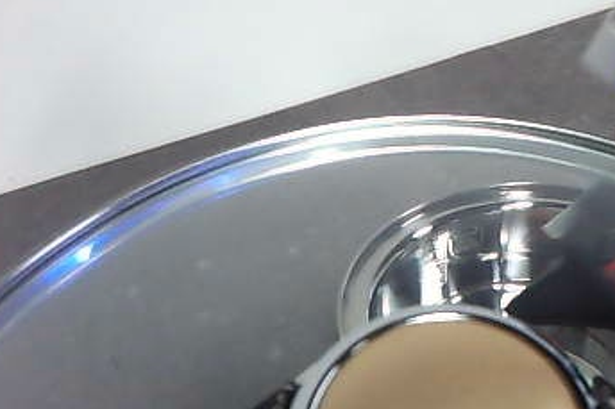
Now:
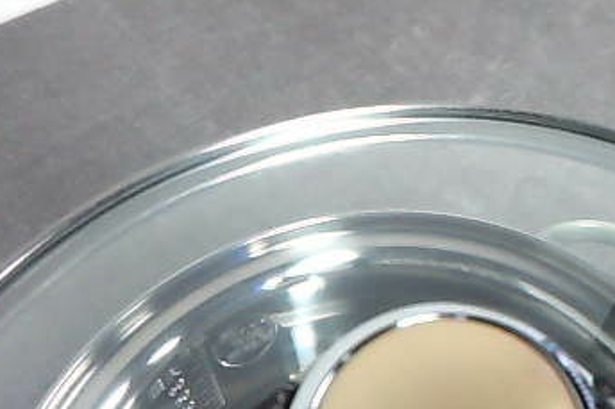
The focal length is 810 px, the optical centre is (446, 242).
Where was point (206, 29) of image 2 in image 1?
[444, 108]
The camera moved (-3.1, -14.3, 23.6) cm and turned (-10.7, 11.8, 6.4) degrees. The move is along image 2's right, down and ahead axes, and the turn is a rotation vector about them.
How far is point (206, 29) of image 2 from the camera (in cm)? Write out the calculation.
Same point in image 1: (444, 108)
Lens distortion: small
With the camera's turn undone = (444, 108) rotated by (10.7, -11.8, -6.4) degrees = (245, -49)
Disparity in y = -49 - 29 = -78 px
Pixels from centre = -49 - 242 = -291 px
Depth = (focal length * move down - pixels from centre * move ahead) / disparity = (810 * (-14.3) - (-291) * 23.6) / (-78) = (-11583 - (-6867.6)) / (-78) = -4715.4 / (-78) = 60.5 cm
